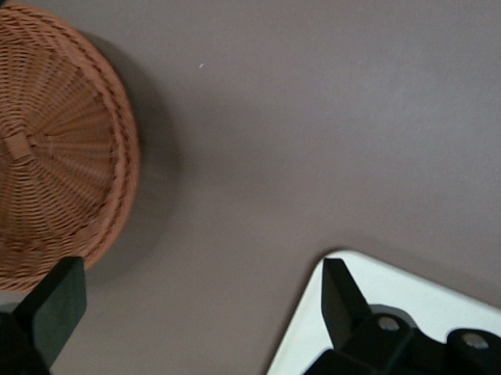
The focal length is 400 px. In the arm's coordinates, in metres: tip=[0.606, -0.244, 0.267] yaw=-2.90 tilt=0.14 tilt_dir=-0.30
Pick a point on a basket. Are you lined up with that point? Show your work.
Basket: at (6, 149)
Spot straight below the gripper: (254, 159)
Gap right in the picture ~ -0.271 m
Gap up in the picture ~ 0.012 m
Picture right, in the arm's axes = (cos(yaw), sin(yaw)) = (cos(-2.90), sin(-2.90)) = (-0.971, -0.239)
Picture up, in the arm's axes = (-sin(yaw), cos(yaw)) = (0.239, -0.971)
Move = gap right * picture right + gap up * picture up = -0.271 * (-0.971, -0.239) + 0.012 * (0.239, -0.971) = (0.266, 0.053) m
Target = tip + move = (0.606, -0.244) + (0.266, 0.053) = (0.872, -0.191) m
Distance to move = sqrt(0.266**2 + 0.053**2) = 0.271 m
Lined up (within 0.02 m)? 0.271 >= 0.02, so no
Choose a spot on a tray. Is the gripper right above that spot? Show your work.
Tray: at (421, 315)
Spot straight below the gripper: (254, 159)
Gap right in the picture ~ 0.173 m
Gap up in the picture ~ -0.165 m
Picture right, in the arm's axes = (cos(yaw), sin(yaw)) = (cos(-2.90), sin(-2.90)) = (-0.971, -0.239)
Picture up, in the arm's axes = (-sin(yaw), cos(yaw)) = (0.239, -0.971)
Move = gap right * picture right + gap up * picture up = 0.173 * (-0.971, -0.239) + (-0.165) * (0.239, -0.971) = (-0.207, 0.119) m
Target = tip + move = (0.606, -0.244) + (-0.207, 0.119) = (0.399, -0.125) m
Distance to move = sqrt((-0.207)**2 + 0.119**2) = 0.239 m
Lined up (within 0.02 m)? 0.239 >= 0.02, so no
